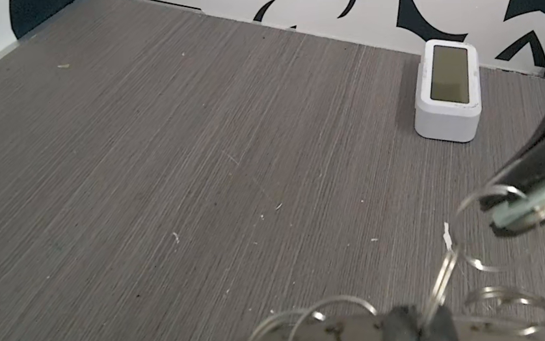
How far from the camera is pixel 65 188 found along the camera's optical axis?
0.500 m

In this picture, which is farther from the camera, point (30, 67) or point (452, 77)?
point (30, 67)

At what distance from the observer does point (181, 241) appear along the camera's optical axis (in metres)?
0.446

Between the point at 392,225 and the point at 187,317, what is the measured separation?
0.597ft

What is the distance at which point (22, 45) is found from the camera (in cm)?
65.5

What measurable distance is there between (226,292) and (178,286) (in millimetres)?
39

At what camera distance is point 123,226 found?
1.523 feet

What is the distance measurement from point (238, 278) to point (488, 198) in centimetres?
31.9

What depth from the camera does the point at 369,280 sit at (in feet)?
1.299

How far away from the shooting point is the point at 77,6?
0.712 metres

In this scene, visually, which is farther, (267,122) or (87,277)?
(267,122)

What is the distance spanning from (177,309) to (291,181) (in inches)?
5.52

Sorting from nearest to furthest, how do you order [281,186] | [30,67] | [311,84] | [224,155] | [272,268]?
[272,268] → [281,186] → [224,155] → [311,84] → [30,67]

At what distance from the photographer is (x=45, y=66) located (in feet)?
2.056

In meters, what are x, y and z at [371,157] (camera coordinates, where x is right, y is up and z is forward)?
(0.108, 0.012, 0.479)

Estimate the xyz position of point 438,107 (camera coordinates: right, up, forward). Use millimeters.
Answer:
(183, 63, 461)

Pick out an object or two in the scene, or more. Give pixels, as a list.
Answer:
- wire ring (447, 271)

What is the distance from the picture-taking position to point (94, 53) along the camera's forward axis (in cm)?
63.6
